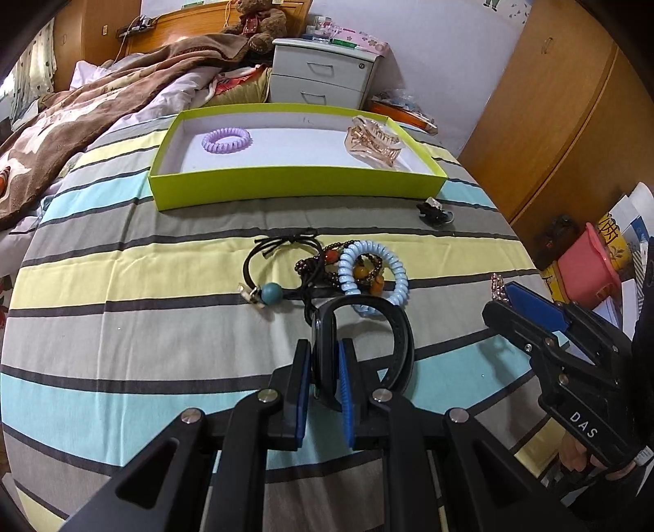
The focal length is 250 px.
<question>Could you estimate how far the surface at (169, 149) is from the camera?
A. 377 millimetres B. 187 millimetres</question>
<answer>B</answer>
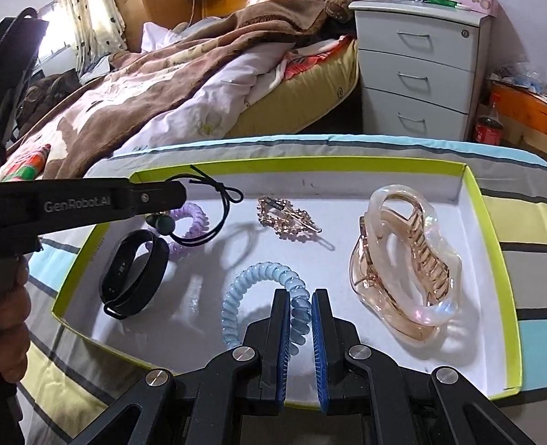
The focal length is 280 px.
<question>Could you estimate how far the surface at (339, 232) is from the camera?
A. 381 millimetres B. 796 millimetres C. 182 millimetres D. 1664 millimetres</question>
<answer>C</answer>
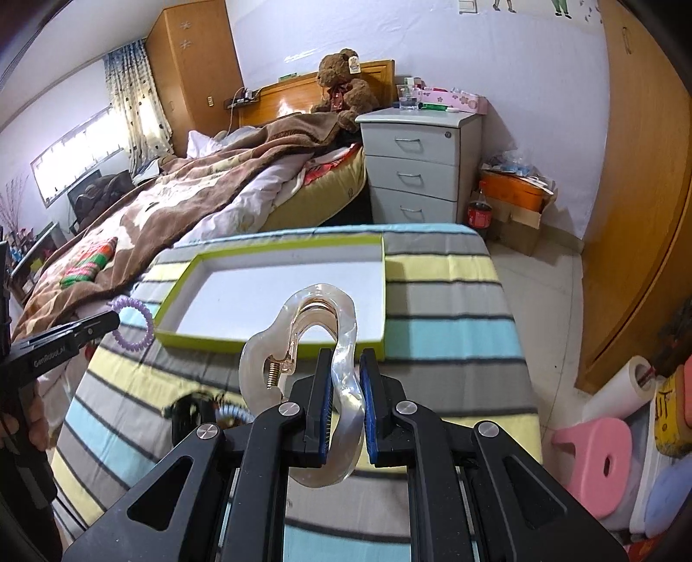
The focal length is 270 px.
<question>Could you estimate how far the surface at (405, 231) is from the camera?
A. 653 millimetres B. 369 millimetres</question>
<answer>B</answer>
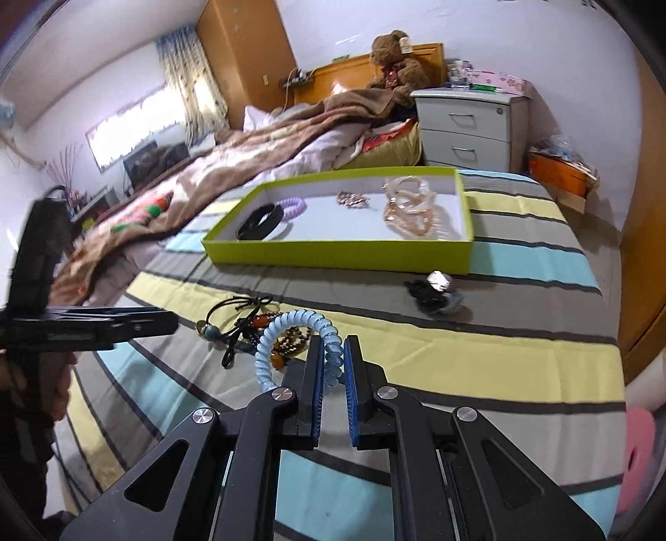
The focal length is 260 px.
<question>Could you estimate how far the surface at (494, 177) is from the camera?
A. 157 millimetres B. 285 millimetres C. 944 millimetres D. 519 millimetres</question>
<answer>B</answer>
